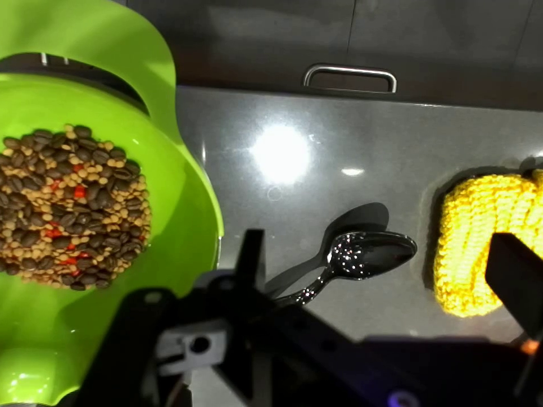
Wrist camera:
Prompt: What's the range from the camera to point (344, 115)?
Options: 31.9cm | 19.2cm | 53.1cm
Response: 31.9cm

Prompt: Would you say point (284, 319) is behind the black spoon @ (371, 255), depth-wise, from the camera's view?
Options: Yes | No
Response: No

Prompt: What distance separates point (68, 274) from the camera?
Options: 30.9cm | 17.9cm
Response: 30.9cm

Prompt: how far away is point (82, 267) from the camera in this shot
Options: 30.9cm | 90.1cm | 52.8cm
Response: 30.9cm

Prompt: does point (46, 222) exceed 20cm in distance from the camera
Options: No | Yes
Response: Yes

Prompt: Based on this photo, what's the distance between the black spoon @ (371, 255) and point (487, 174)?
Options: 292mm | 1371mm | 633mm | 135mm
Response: 135mm

